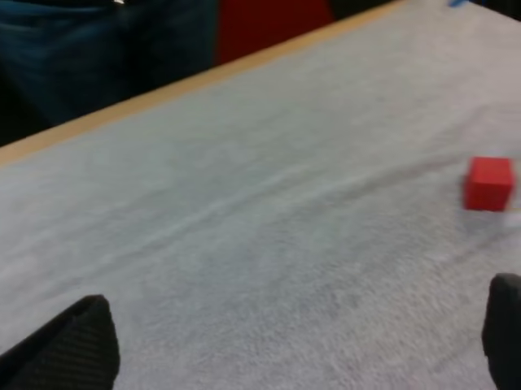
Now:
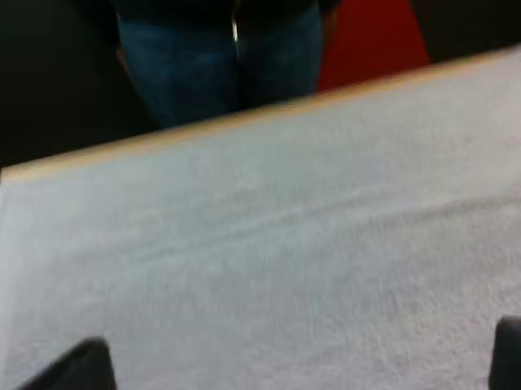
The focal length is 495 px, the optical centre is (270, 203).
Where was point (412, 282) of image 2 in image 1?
[347, 271]
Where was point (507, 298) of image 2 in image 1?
[444, 273]
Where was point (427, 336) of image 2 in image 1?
[373, 329]
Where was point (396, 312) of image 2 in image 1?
[336, 308]
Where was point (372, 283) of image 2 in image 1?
[307, 280]
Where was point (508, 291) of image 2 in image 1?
[443, 264]
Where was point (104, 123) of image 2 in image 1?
out of view
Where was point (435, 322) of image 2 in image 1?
[377, 311]
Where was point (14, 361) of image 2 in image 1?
out of view
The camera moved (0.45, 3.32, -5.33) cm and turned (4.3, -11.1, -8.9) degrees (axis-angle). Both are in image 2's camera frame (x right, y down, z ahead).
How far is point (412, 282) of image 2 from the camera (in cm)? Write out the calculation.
Same point in image 1: (347, 271)
Lens distortion: small
Corrected for the turn = (347, 271) rotated by (-4.3, 11.1, 8.9) degrees = (436, 333)
Shift in y = 333 - 282 = 51 px
Pixels from centre = 333 - 203 = 130 px
Depth = (focal length * move down - pixels from centre * move ahead) / shift = (495 * 3.32 - 130 * (-5.33)) / 51 = (1643.4 - (-692.9)) / 51 = 2336.3 / 51 = 45.8 cm
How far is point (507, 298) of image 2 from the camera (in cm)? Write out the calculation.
Same point in image 1: (444, 273)
Lens distortion: small
Corrected for the turn = (444, 273) rotated by (-4.3, 11.1, 8.9) degrees = (547, 357)
Shift in y = 357 - 298 = 59 px
Pixels from centre = 357 - 203 = 154 px
Depth = (focal length * move down - pixels from centre * move ahead) / shift = (495 * 3.32 - 154 * (-5.33)) / 59 = (1643.4 - (-820.82)) / 59 = 2464.22 / 59 = 41.8 cm
